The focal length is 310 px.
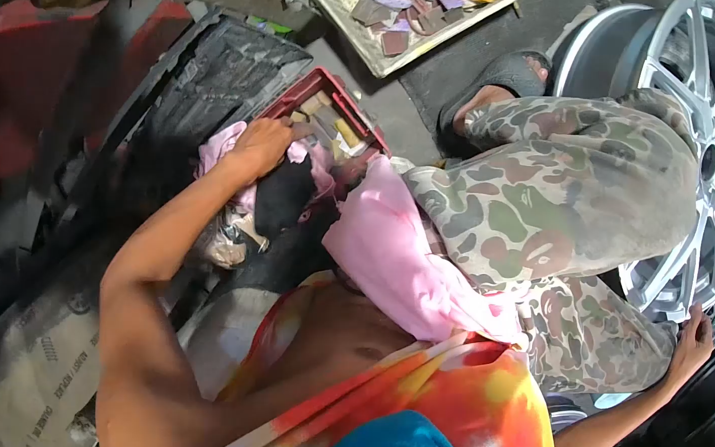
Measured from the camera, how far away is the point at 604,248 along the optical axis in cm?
18.3

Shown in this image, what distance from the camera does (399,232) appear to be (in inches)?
11.08

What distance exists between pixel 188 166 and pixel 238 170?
0.211m

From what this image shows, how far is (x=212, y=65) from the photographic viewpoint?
312 mm

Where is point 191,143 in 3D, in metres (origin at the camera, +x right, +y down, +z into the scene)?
(-0.290, -0.136, 0.471)

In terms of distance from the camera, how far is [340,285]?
37.4 cm

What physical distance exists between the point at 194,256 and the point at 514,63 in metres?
0.713

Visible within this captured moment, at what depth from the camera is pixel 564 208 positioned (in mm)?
200

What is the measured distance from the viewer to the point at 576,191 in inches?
7.62

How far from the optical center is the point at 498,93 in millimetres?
499

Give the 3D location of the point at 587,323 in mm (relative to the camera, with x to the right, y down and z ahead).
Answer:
(346, 156, 354)

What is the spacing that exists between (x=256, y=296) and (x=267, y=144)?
0.234 metres

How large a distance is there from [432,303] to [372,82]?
0.493m

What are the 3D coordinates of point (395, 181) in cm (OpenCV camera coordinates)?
(4.0, -4.4, 32.5)

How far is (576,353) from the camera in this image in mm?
338

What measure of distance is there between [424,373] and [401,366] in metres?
0.024

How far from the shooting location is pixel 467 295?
0.273 m
